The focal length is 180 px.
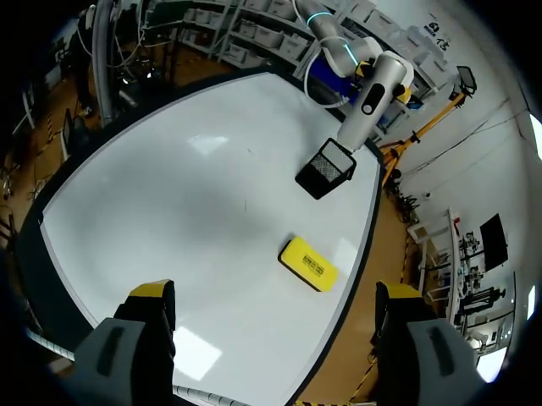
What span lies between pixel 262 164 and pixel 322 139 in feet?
0.805

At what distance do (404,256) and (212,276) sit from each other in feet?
7.775

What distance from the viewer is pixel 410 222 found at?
2.143m

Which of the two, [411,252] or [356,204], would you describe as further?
[411,252]

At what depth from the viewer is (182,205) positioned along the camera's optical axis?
0.260m

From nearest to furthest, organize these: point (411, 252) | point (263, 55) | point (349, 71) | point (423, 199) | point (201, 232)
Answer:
point (201, 232) → point (349, 71) → point (263, 55) → point (411, 252) → point (423, 199)

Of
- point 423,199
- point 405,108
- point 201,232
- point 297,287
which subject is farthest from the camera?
point 423,199

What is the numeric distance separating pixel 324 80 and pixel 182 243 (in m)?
1.818

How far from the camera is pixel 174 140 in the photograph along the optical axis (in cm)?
29.6

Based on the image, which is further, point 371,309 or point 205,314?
point 371,309

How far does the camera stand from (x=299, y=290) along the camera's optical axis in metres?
0.283

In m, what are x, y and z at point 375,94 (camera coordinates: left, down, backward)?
(-0.148, -0.166, -0.194)

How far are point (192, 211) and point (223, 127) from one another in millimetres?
210

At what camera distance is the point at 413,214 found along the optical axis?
229.5cm

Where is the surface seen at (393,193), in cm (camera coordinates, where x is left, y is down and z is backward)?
(-169.7, -19.6, -216.2)

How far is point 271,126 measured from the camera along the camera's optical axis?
0.425 meters

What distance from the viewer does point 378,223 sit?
5.726ft

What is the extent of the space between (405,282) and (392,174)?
4.375 feet

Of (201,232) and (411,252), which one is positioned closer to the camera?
(201,232)

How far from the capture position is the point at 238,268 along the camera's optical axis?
0.259 metres

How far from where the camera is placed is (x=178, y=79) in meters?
1.395

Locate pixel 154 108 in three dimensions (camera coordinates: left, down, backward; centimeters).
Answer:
(28.6, -23.2, -30.3)

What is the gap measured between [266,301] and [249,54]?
2.448m
